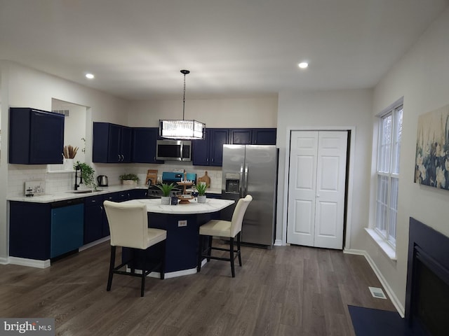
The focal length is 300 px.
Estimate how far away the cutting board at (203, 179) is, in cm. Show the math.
Endpoints: (206, 171), (206, 188)
Real size: about 34.2 cm
Apparent size = 188 - 171 = 17 px
Distance = focal length * real size / apparent size = 300 * 34.2 / 17 = 603.5 cm
